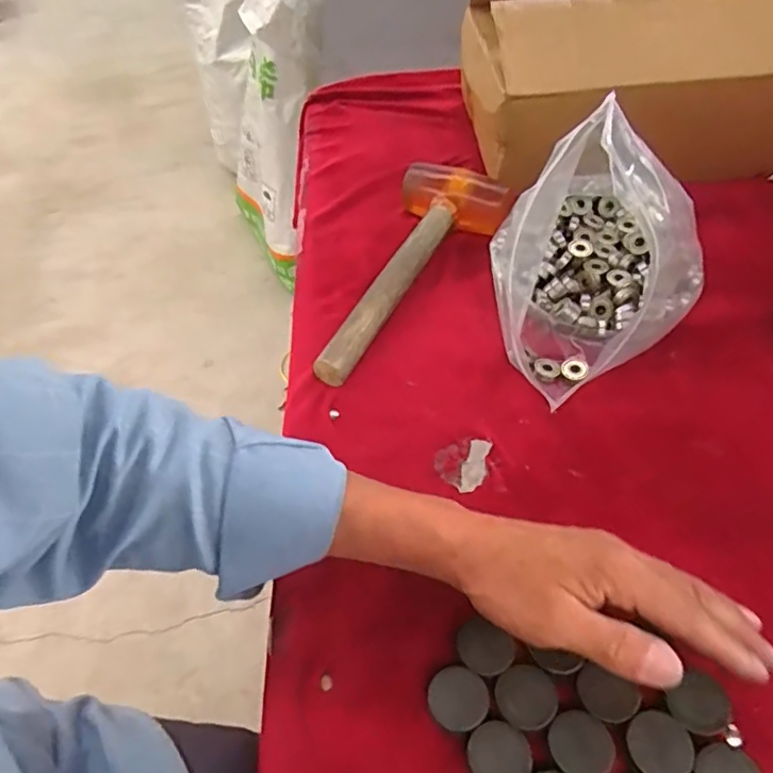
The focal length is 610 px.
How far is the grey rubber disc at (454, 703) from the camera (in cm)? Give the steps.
Endpoints: (458, 665), (458, 733)
Real size ≈ 3.8 cm
Apparent size = 733 − 665 = 68 px
Depth = focal length × real size ÷ apparent size = 610 × 3.8 ÷ 68 = 34.1 cm
